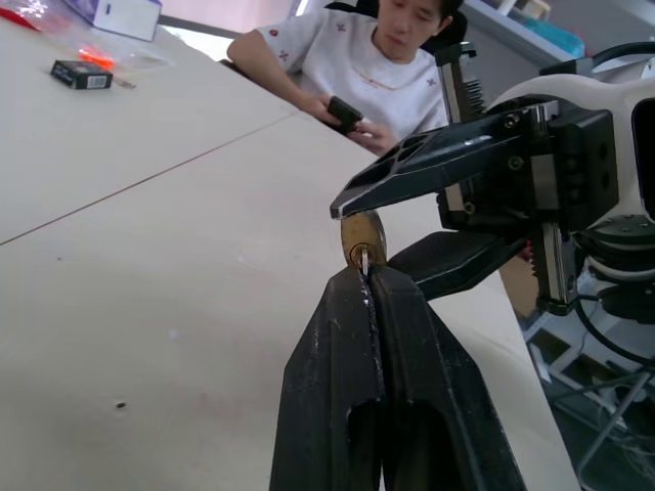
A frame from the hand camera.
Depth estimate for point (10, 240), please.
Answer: 8.2 in
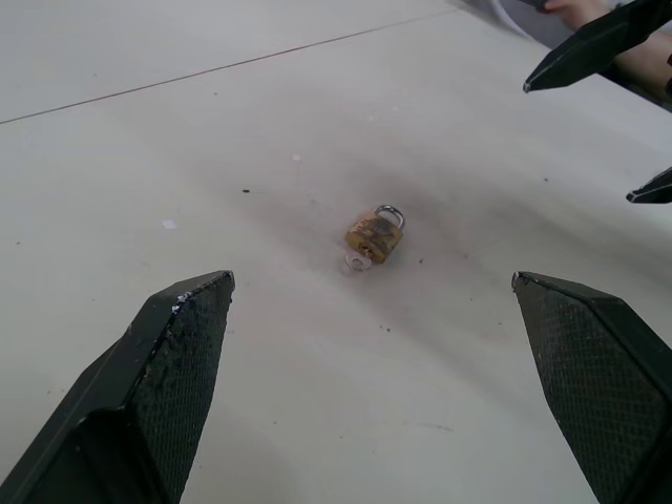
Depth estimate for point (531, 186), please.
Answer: 12.2 in
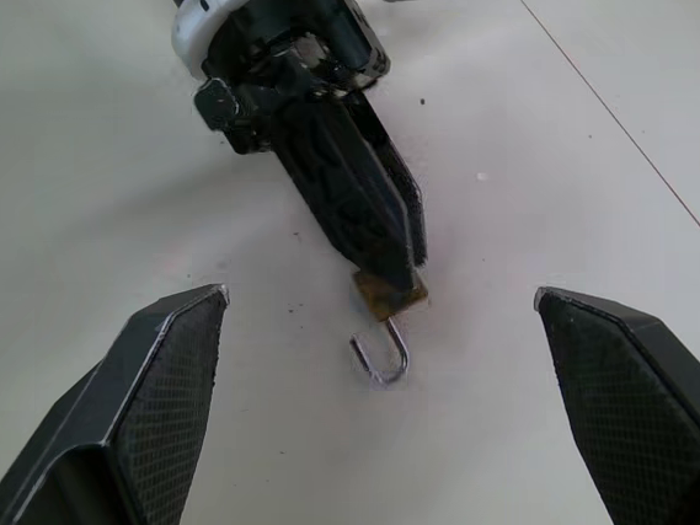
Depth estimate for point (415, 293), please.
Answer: 7.0 in
